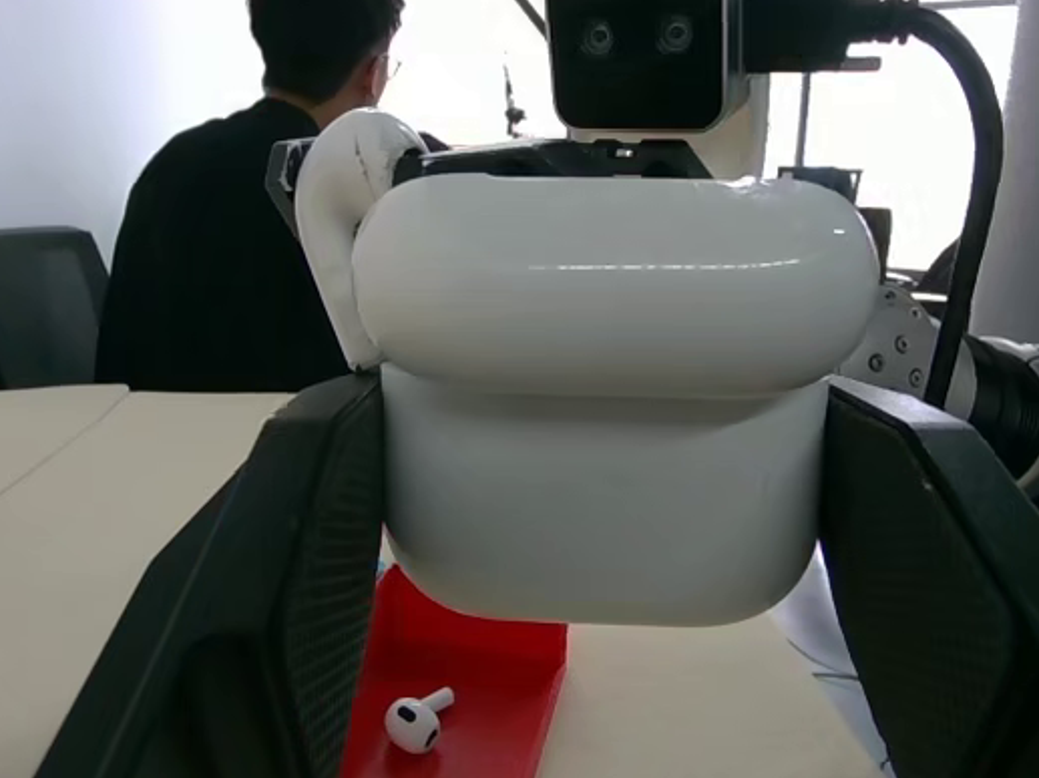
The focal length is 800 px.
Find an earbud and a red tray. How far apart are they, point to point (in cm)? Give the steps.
Earbud: pixel (412, 724), depth ≈ 30.7 cm
Red tray: pixel (497, 764), depth ≈ 30.3 cm
Offset across the image ≈ 3.6 cm
Depth offset = 30.7 − 30.3 = 0.4 cm
Straight-line distance = √(offset across the image² + depth offset²) = √(3.6² + 0.4²) = 3.6 cm
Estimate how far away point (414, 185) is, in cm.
8.4
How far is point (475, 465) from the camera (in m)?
0.088
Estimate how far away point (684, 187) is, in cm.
8.1
